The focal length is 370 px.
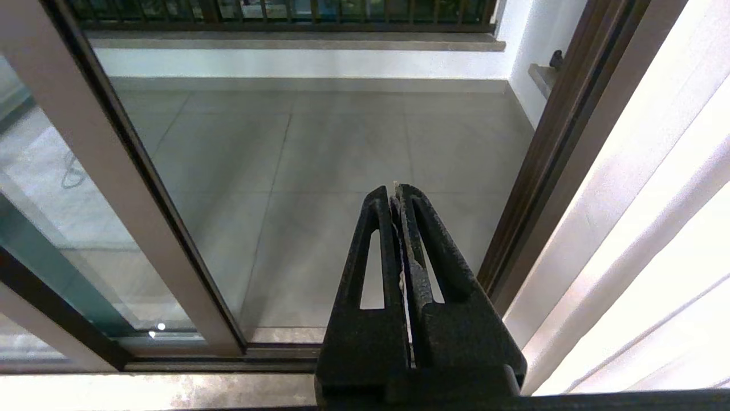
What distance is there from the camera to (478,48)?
191.5cm

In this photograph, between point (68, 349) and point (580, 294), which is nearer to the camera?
point (580, 294)

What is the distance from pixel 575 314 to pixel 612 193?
200mm

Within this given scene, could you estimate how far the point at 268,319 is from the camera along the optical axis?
3.563ft

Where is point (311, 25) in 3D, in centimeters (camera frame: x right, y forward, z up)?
(-30.2, 198.5, 101.8)

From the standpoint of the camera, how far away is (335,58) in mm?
1923

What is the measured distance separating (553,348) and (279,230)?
0.95 meters

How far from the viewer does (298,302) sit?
111.6 cm

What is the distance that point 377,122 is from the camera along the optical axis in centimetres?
167.8

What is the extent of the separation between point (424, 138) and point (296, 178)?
590 millimetres

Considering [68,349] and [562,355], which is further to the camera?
[68,349]

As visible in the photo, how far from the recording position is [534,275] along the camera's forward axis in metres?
0.61

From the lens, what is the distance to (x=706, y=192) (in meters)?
0.31

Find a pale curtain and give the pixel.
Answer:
[656,228]

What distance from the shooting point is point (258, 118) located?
5.598 feet

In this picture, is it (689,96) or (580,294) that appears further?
(580,294)

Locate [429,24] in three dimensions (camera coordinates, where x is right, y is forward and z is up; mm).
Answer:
(360, 2011, 1042)

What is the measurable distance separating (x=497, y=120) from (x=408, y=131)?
0.42m
